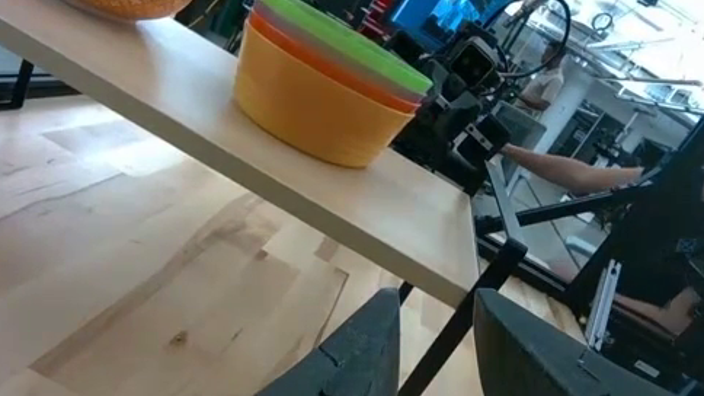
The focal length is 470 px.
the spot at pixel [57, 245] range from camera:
33.9 centimeters
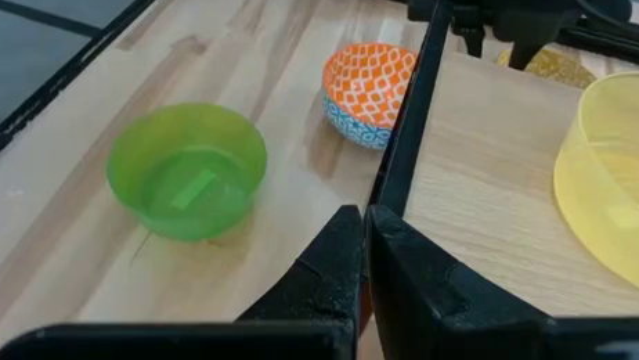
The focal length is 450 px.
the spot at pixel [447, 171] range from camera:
23.3 centimeters
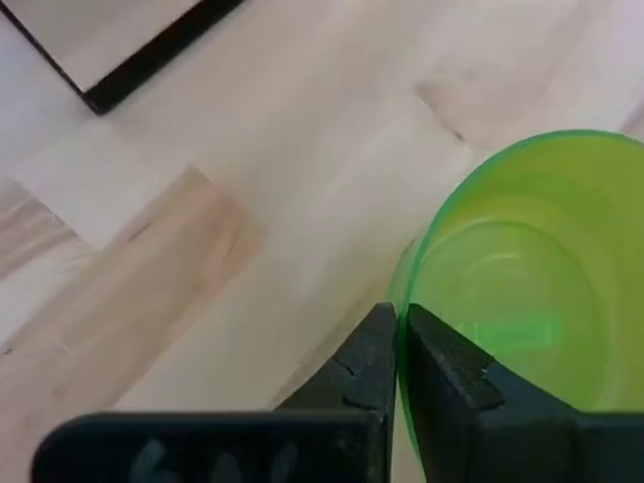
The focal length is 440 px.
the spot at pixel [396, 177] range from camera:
19.1 centimeters
